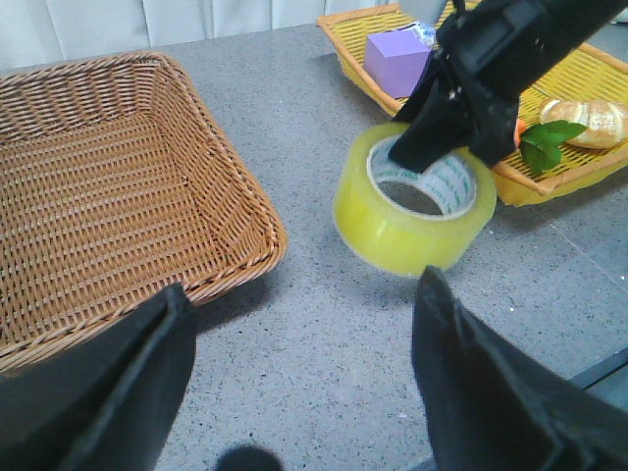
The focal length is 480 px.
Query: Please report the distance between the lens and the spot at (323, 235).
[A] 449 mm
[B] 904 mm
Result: A
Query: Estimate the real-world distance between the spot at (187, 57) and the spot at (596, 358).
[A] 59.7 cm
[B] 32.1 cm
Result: A
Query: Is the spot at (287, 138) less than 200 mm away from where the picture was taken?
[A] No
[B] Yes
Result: A
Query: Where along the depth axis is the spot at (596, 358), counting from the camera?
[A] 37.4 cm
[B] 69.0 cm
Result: A
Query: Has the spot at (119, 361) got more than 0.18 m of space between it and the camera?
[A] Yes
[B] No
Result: B
